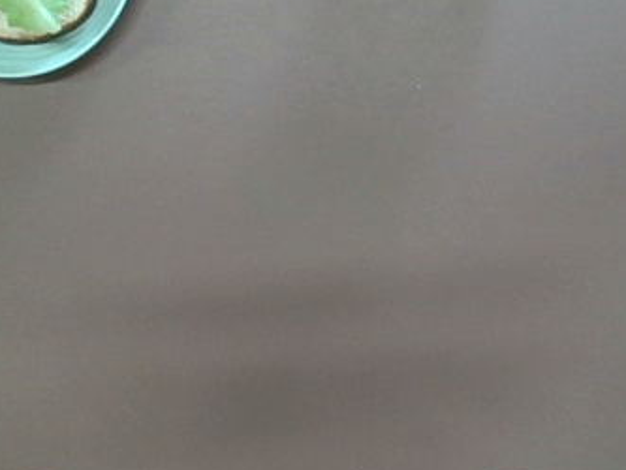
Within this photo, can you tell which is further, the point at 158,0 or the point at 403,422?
the point at 403,422

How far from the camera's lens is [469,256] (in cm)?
57.2

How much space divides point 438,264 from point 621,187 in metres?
0.153

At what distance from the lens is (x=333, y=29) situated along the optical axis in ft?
1.804

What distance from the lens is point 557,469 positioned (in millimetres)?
596

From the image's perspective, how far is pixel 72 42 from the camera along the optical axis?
54.7 centimetres

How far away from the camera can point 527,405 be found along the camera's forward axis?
1.931ft

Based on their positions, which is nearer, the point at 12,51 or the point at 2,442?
the point at 12,51

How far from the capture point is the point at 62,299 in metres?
0.589

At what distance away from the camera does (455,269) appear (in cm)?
57.4

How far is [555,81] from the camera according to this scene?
55.0cm

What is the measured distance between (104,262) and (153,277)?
41mm

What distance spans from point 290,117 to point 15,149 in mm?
218

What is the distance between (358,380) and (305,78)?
24.3cm

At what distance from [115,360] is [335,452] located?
194 millimetres

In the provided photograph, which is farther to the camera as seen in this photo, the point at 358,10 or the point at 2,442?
the point at 2,442

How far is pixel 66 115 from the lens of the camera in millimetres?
567

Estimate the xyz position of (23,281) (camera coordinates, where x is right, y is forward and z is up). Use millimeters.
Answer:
(-232, 588, -37)

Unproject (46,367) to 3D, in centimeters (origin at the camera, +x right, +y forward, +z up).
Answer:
(-21.8, 59.8, -10.8)

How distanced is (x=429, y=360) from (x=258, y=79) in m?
0.259

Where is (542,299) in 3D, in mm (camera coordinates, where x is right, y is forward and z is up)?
(182, 575, -51)
